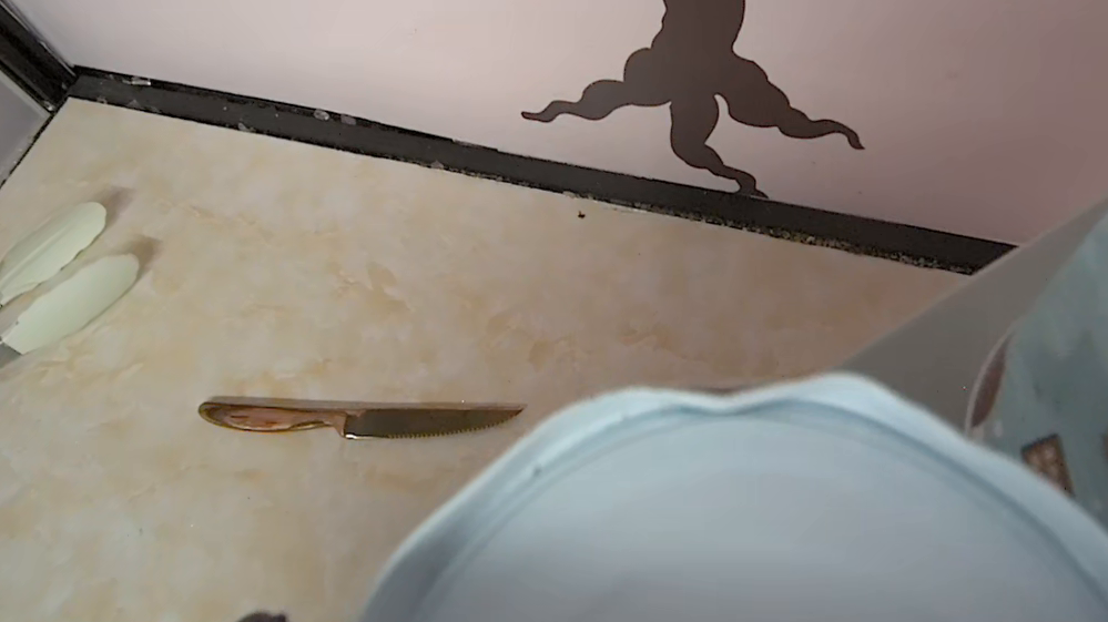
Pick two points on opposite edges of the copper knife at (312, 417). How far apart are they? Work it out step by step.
Physical size ≈ 20.6 cm
Opposite edges: (201, 414), (503, 423)
Size in the image = √((503 - 201)² + (423 - 414)²) = 302 px
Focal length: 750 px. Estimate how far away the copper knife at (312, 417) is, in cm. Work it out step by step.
Depth = focal length · physical size / size in the image = 750 · 20.6 / 302 = 51.2 cm
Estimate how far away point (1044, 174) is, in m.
0.506
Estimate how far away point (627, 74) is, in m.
0.525
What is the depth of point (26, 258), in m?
0.545
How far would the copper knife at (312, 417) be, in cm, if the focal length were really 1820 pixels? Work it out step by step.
Depth = focal length · physical size / size in the image = 1820 · 20.6 / 302 = 124.1 cm
